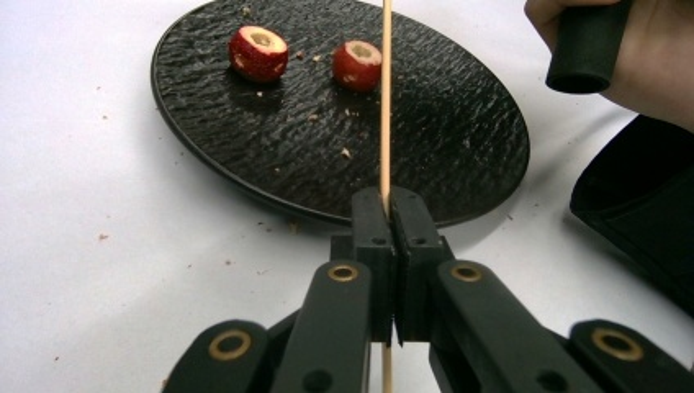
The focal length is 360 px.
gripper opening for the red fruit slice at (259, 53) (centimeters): 3
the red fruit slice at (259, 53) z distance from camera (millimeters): 182
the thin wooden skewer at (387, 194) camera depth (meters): 0.10
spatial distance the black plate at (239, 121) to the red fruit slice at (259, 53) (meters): 0.04
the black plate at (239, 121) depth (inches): 7
